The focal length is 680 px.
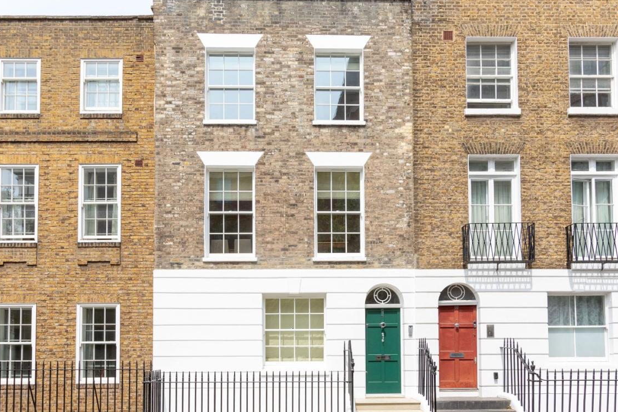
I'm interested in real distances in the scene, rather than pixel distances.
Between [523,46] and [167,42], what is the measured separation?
27.0ft

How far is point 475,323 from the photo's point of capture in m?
15.3

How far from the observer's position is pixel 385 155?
615 inches

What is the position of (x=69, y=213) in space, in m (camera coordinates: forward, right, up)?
(15.92, -5.60, -0.19)

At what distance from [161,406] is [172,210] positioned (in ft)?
14.0

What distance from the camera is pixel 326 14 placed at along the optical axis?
1595 centimetres

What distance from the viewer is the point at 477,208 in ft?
51.6

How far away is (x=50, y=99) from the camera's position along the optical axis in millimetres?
16151

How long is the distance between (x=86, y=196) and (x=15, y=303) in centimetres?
294

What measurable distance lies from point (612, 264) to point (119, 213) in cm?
1139

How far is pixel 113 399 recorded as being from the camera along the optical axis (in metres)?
15.4

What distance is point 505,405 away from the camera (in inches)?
557

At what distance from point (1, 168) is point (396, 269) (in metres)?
9.54

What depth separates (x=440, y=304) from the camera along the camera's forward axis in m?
15.3

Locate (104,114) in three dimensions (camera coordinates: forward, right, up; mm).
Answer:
(16111, -4826, 2168)

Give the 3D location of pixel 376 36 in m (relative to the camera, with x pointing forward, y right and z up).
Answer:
(15.88, 1.57, 3.96)

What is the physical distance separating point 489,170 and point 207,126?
658 cm

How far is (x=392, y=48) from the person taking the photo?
1584 centimetres
